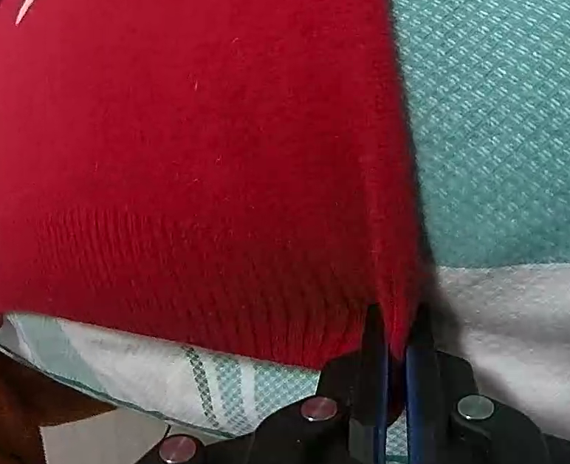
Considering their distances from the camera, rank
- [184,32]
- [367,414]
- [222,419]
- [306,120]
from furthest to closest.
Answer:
[222,419] > [184,32] > [306,120] > [367,414]

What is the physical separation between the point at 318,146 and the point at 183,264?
54 mm

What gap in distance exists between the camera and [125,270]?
5.56 inches

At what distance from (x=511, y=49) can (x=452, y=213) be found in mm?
37

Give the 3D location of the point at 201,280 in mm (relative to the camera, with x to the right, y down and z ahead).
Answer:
(-24, 14, 129)

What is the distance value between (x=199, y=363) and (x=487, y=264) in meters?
0.101

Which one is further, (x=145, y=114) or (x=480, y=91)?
(x=145, y=114)

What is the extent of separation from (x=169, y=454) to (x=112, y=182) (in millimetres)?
93

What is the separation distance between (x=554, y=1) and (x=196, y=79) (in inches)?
3.67

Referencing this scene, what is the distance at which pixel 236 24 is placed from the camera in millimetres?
115

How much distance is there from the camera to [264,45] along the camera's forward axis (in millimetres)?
109

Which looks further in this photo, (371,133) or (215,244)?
(215,244)

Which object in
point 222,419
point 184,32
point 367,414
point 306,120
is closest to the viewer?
point 367,414

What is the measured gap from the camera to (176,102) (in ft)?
0.413

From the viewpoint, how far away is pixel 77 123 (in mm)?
159

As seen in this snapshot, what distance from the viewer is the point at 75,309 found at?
0.560ft

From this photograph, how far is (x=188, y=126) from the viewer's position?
12.3cm

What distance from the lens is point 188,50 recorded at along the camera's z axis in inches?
4.91

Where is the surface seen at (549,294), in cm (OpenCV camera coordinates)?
(5.4, 1.4, 8.2)

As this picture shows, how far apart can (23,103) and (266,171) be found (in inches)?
6.42

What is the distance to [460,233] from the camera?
0.296 feet

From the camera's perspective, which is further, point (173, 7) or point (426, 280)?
point (173, 7)

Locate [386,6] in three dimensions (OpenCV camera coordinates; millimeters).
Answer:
(21, -51, 92)
